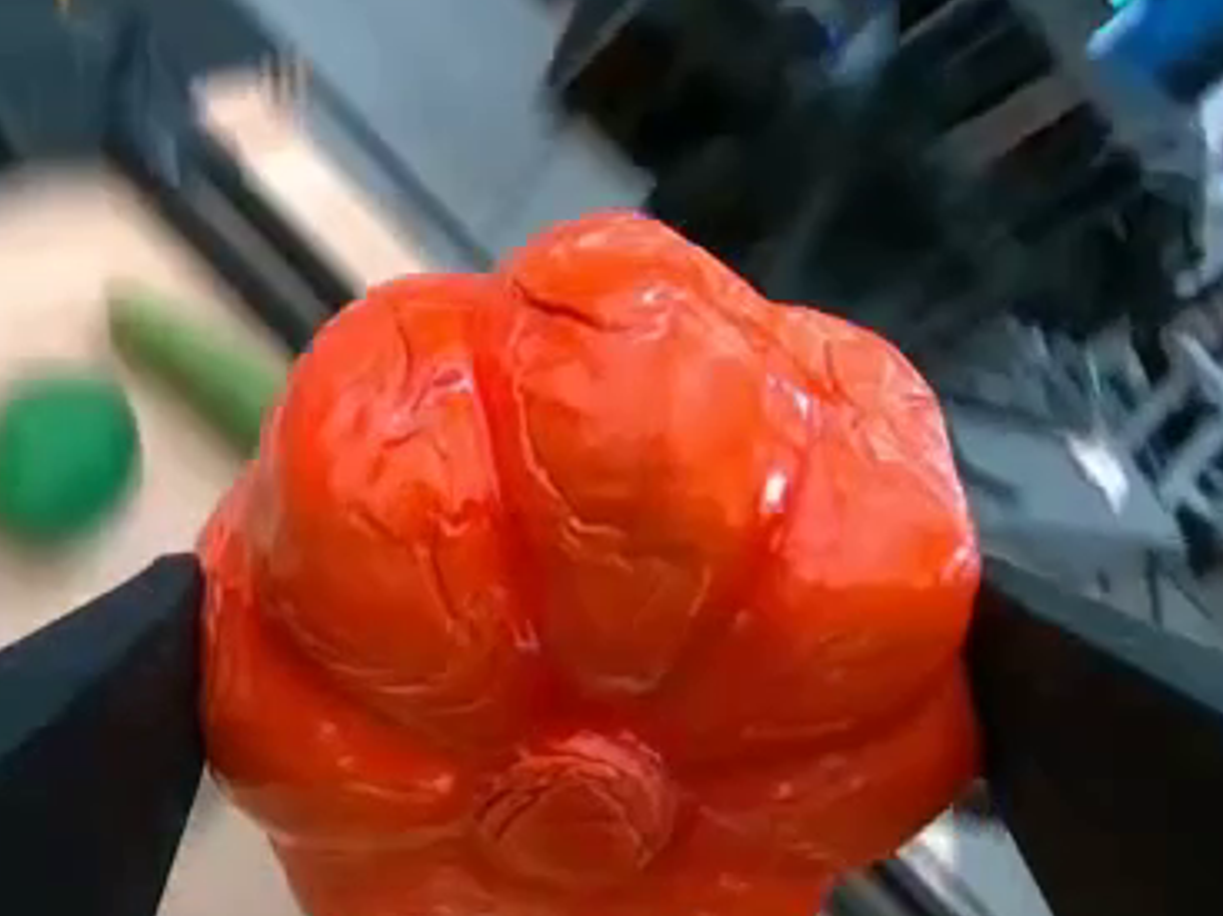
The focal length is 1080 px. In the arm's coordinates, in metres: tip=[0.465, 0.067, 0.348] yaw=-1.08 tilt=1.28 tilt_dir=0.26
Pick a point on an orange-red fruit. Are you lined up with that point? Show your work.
Orange-red fruit: at (594, 594)
Going straight down, the gripper lands at: (581, 617)
Gap right in the image ≈ -0.015 m
Gap up in the image ≈ -0.018 m, after correcting for the viewing angle (in raw pixels, the point is above the landing spot)
Image right, in the arm's axes = (cos(yaw), sin(yaw)) = (cos(-1.08), sin(-1.08)) = (0.471, -0.882)
Image up, in the arm's axes = (-sin(yaw), cos(yaw)) = (0.882, 0.471)
Move = gap right × image right + gap up × image up = -0.015 × (0.471, -0.882) + (-0.018) × (0.882, 0.471) = (-0.023, 0.005) m
Goal = tip + move = (0.465, 0.067) + (-0.023, 0.005) = (0.442, 0.072) m
Length of the move = √((-0.023)² + 0.005²) = 0.024 m
Lined up (within 0.02 m)? 0.024 ≥ 0.02, so no
